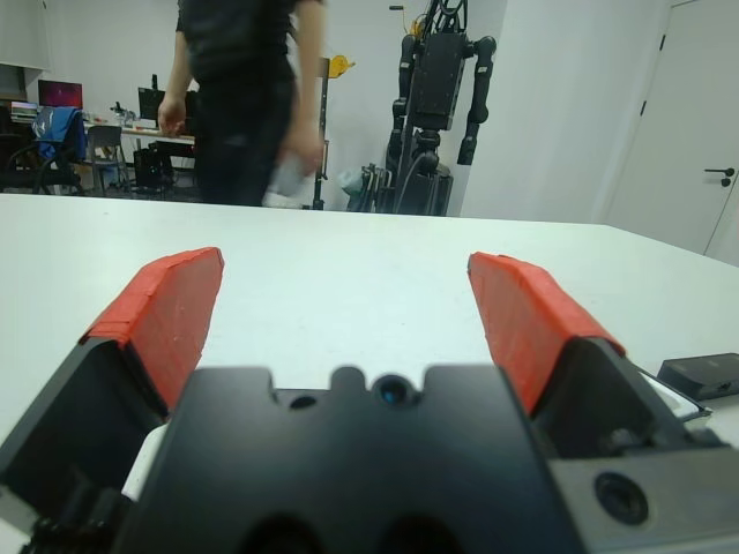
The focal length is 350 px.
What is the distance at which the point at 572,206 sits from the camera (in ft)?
6.710

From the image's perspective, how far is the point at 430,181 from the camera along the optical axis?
1316 millimetres

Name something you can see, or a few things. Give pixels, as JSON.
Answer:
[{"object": "person", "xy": [241, 99]}]

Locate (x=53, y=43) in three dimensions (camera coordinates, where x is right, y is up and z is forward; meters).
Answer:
(-2.215, 1.863, 2.505)

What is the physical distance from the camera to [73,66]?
258.2 cm

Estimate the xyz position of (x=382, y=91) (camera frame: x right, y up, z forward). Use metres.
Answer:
(0.222, 1.313, 2.279)

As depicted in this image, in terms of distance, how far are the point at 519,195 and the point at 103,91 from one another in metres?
3.136

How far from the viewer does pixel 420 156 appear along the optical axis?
1.222 metres

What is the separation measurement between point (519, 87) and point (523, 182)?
1.602 ft

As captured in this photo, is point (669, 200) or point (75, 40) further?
point (75, 40)

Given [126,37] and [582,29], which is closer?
[582,29]

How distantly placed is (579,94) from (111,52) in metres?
3.203

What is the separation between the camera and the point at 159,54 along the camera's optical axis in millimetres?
2636

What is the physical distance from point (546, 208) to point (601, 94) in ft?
2.078

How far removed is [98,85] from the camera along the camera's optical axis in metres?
2.651

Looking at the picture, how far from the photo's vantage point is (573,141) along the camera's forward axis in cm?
190.7

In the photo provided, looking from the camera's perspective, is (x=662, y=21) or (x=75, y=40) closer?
(x=662, y=21)

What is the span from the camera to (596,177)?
1.997 m
